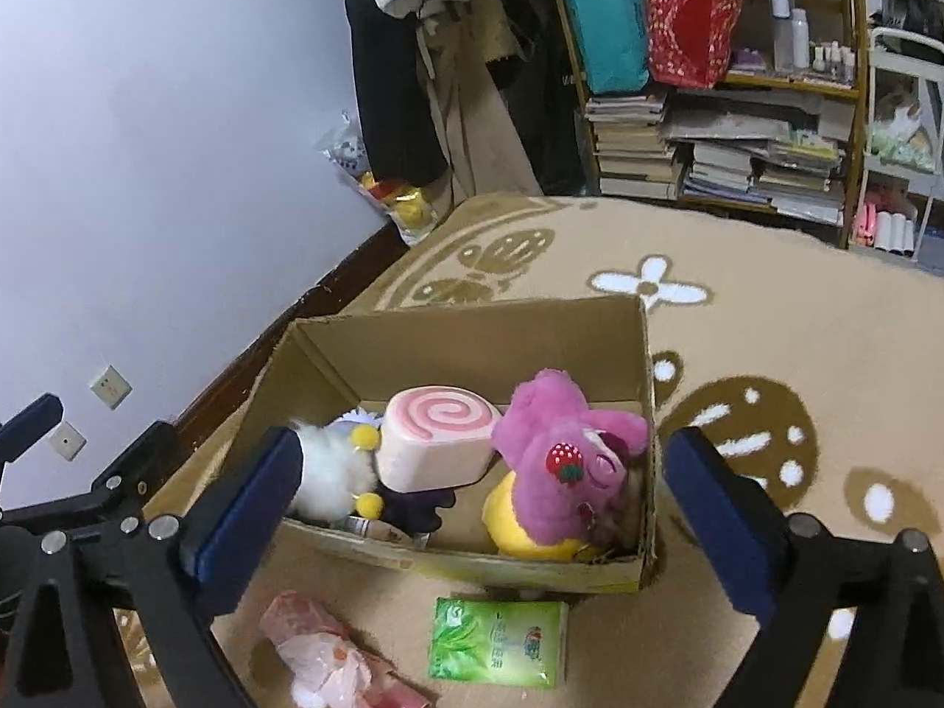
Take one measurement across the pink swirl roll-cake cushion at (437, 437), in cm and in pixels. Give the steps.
Physical span ≈ 7.0 cm
Edge pixels: (428, 491), (447, 386)
Span in the image = √((447 - 428)² + (491 - 386)²) = 107 px
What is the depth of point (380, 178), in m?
1.12
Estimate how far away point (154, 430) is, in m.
0.15
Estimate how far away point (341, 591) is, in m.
0.27
